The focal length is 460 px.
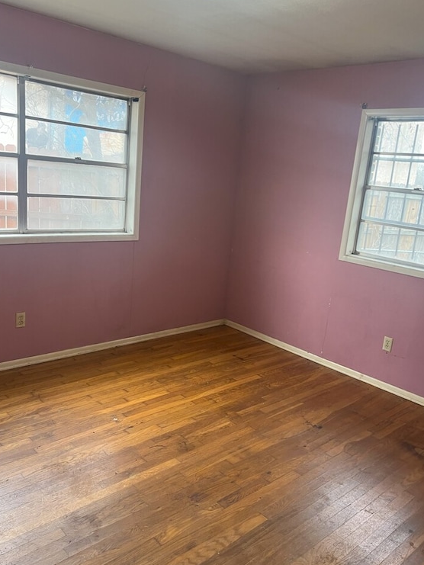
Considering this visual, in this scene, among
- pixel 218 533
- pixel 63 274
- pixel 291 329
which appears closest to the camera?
pixel 218 533

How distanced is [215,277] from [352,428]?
7.16 feet

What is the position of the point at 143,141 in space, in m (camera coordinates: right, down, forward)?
(-0.57, -1.18, 3.80)

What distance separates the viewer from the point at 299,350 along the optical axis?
14.0 feet

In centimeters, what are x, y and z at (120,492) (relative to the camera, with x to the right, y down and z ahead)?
(-44, 103, 222)

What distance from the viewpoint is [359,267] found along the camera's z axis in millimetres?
3758

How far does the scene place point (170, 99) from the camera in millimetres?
3905

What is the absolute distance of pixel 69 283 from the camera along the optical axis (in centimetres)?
362

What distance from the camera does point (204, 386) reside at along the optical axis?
345 cm

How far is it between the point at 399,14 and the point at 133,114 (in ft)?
6.93

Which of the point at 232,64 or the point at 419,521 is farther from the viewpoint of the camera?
the point at 232,64

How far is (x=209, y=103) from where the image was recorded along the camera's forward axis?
13.8 feet

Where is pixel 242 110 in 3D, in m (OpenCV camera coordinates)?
(0.30, -1.69, 4.49)

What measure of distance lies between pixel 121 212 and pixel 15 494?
94.3 inches

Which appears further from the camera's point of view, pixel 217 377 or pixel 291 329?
pixel 291 329

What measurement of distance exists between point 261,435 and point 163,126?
8.67ft

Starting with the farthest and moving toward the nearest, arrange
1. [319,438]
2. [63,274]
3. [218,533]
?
[63,274]
[319,438]
[218,533]

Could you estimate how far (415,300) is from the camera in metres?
3.44

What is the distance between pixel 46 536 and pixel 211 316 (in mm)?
3076

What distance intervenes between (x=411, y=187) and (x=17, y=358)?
327cm

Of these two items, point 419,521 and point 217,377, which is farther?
point 217,377

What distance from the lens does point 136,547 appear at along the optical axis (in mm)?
1908

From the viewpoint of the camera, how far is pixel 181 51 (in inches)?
147
